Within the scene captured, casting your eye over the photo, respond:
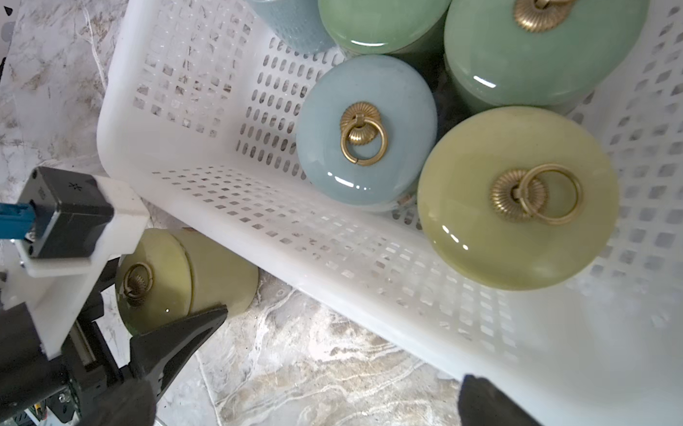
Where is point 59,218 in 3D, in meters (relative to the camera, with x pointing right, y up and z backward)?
(-0.124, -0.002, -0.131)

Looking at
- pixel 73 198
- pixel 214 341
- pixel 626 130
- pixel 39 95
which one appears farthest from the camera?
pixel 39 95

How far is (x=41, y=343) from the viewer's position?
0.528ft

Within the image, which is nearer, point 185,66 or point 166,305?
point 166,305

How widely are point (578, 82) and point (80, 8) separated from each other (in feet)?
1.755

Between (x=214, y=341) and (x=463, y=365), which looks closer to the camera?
(x=463, y=365)

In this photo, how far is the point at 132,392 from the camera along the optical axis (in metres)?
0.082

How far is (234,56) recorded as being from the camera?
28.1 cm

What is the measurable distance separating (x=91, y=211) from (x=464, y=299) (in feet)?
0.654

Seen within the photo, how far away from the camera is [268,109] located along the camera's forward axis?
0.294 m

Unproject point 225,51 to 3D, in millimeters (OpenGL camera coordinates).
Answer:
(-101, 131, -273)

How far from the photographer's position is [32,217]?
134 mm

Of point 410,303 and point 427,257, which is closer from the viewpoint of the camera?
point 410,303

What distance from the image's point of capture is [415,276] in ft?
0.665

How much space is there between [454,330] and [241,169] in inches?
8.61

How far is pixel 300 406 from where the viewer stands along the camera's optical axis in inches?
11.03

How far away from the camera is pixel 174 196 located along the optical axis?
196 mm

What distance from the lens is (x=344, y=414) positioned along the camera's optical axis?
0.269 m

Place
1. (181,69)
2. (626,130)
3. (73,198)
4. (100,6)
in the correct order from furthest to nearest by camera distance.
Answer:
(100,6) → (181,69) → (626,130) → (73,198)

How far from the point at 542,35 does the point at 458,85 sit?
0.040 meters

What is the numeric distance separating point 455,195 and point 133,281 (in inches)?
8.28

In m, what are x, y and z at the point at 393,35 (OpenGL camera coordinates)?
(0.027, 0.090, -0.180)

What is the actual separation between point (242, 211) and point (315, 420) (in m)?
0.184
